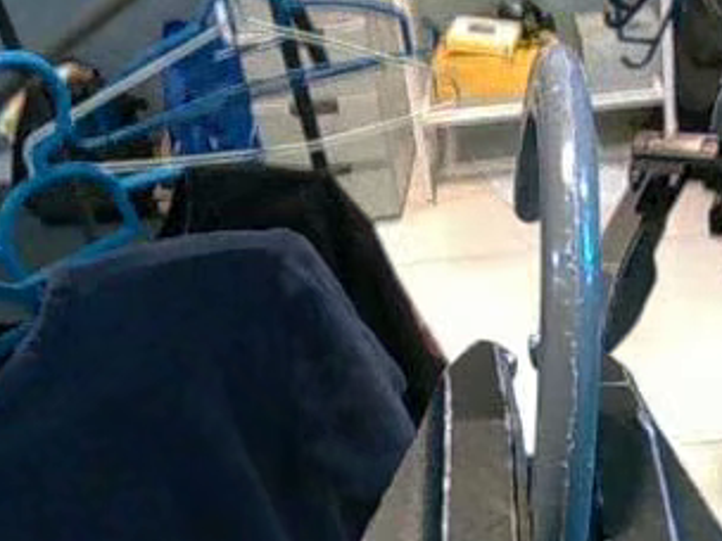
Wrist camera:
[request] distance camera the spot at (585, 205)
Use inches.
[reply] 3.0 inches
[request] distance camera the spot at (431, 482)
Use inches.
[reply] 3.1 inches
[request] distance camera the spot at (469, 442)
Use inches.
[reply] 3.3 inches
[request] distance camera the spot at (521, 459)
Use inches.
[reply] 3.2 inches
